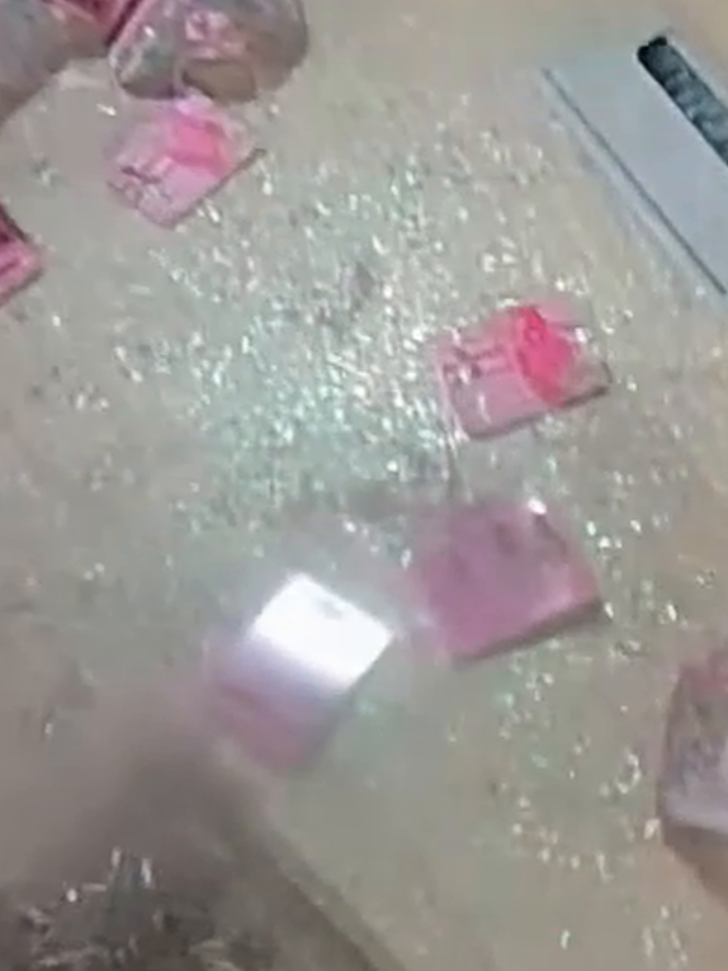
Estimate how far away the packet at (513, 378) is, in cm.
57.3
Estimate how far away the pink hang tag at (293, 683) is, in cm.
52.8
